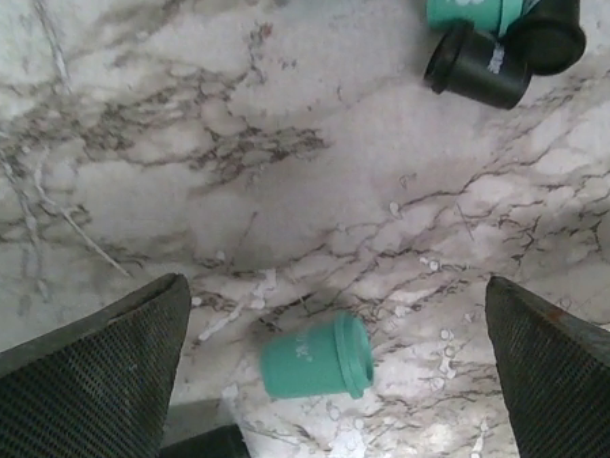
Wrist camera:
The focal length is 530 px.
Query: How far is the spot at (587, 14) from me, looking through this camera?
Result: 268 millimeters
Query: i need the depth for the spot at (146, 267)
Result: 258 millimeters
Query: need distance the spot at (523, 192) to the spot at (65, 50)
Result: 243 millimeters
